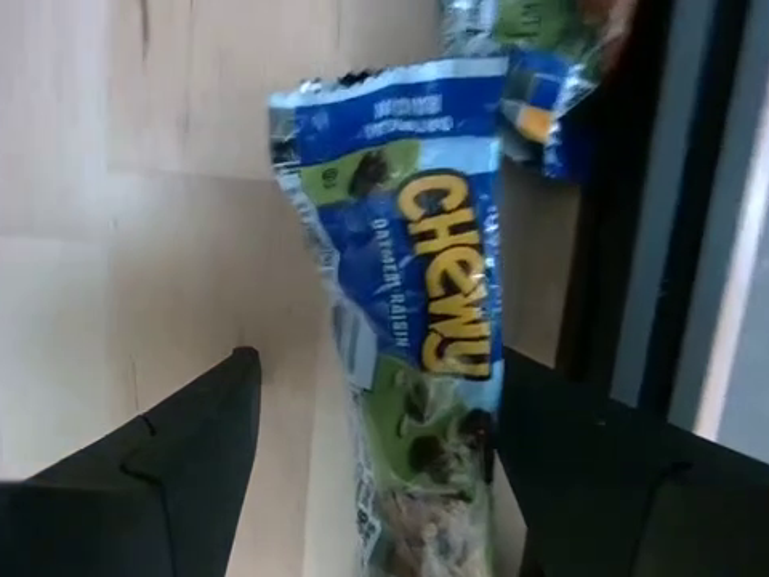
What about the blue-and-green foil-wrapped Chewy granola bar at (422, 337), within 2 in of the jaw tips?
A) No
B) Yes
B) Yes
